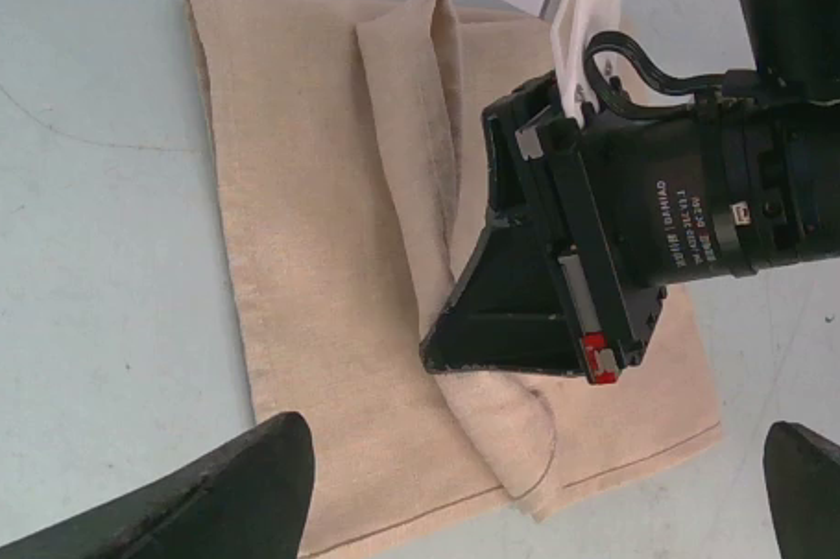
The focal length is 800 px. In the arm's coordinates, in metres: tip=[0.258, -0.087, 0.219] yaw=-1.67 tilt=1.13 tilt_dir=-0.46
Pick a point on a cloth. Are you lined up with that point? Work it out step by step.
Cloth: at (349, 85)
Going straight down, the gripper lands at: (227, 442)
Error right in the picture: about 0.046 m
Error up in the picture: about 0.162 m
Picture right, in the arm's axes = (cos(yaw), sin(yaw)) = (cos(-1.67), sin(-1.67)) = (-0.099, -0.995)
Picture up, in the arm's axes = (-sin(yaw), cos(yaw)) = (0.995, -0.099)
Move = error right * picture right + error up * picture up = 0.046 * (-0.099, -0.995) + 0.162 * (0.995, -0.099) = (0.157, -0.062) m
Target = tip + move = (0.258, -0.087) + (0.157, -0.062) = (0.415, -0.149) m
Distance to move = sqrt(0.157^2 + (-0.062)^2) = 0.169 m
Lined up (within 0.02 m)? 0.169 >= 0.02, so no
